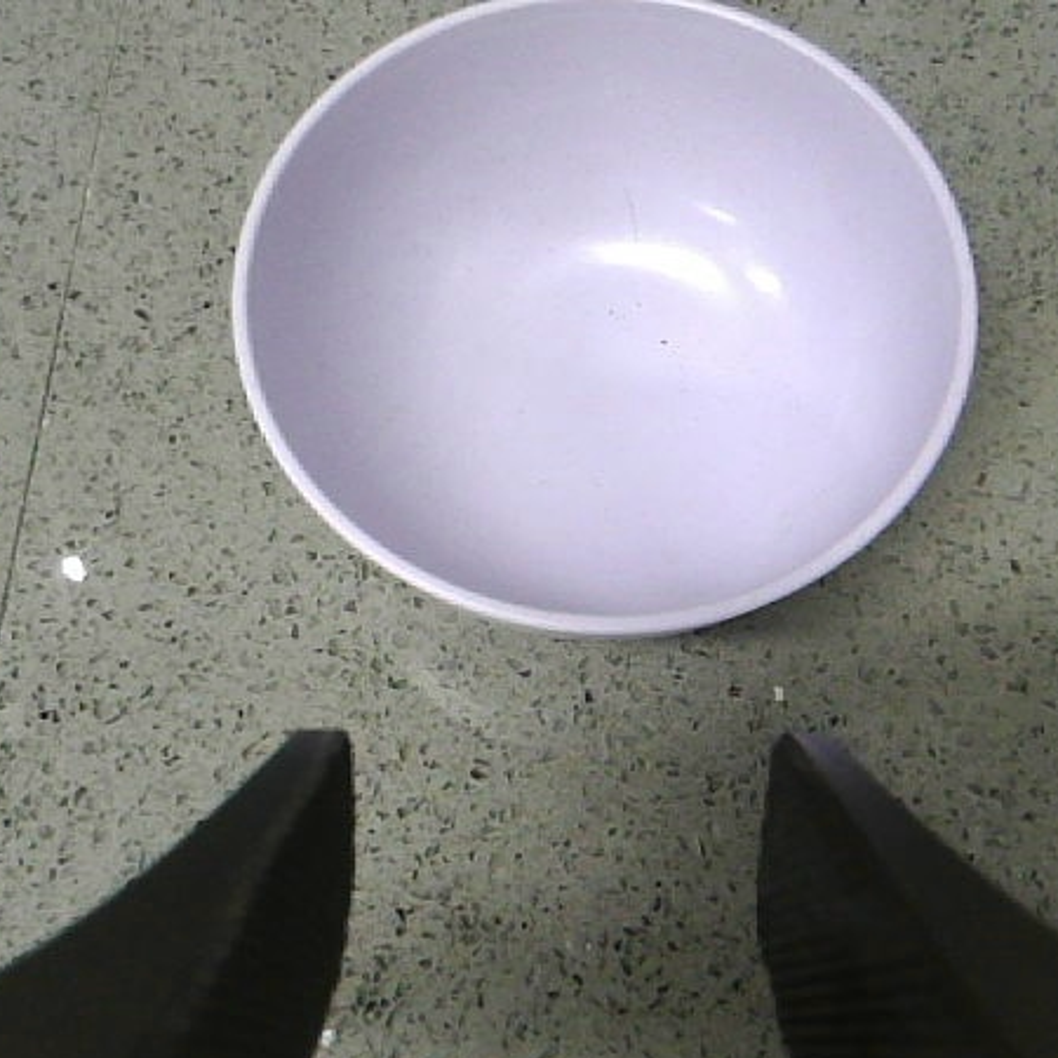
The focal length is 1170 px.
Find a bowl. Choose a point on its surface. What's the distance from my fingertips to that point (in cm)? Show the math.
Where the fingertips would meet: at (564, 820), depth ≈ 12.0 cm
Bowl: at (605, 280), depth ≈ 26.5 cm
Ahead = object depth − fingertip depth = 26.5 − 12.0 = 14.5 cm
Right of the fingertips ≈ 0.9 cm
Down from the fingertips ≈ -8.6 cm
Straight-line distance = √(ahead² + right² + down²) = √(14.5² + 0.9² + (-8.6)²) = 16.9 cm
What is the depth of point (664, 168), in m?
0.26
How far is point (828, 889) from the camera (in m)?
0.10
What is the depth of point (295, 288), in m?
0.22
